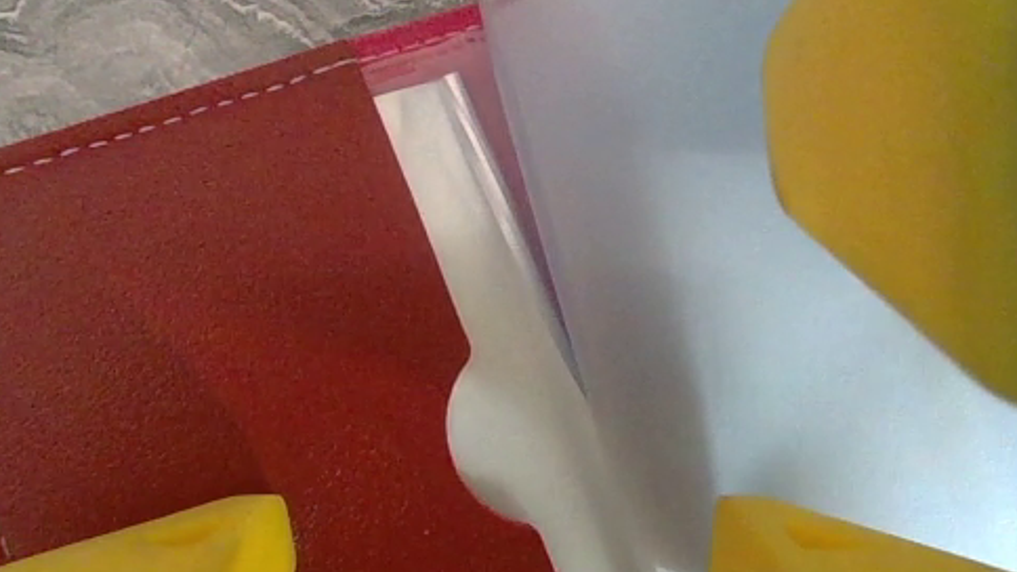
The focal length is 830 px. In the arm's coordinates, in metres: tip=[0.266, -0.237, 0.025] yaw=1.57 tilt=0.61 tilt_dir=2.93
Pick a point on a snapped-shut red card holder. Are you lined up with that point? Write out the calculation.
Snapped-shut red card holder: at (152, 310)
Spot straight below the gripper: (492, 533)
Error right in the picture ≈ -0.040 m
Error up in the picture ≈ 0.026 m
Picture right, in the arm's axes = (cos(yaw), sin(yaw)) = (cos(1.57), sin(1.57)) = (0.001, 1.000)
Picture up, in the arm's axes = (-sin(yaw), cos(yaw)) = (-1.000, 0.001)
Move = error right × picture right + error up × picture up = -0.040 × (0.001, 1.000) + 0.026 × (-1.000, 0.001) = (-0.026, -0.040) m
New position = tip + move = (0.266, -0.237) + (-0.026, -0.040) = (0.240, -0.277) m
Distance to move = √((-0.026)² + (-0.040)²) = 0.048 m
Lined up (within 0.02 m)? 0.048 ≥ 0.02, so no
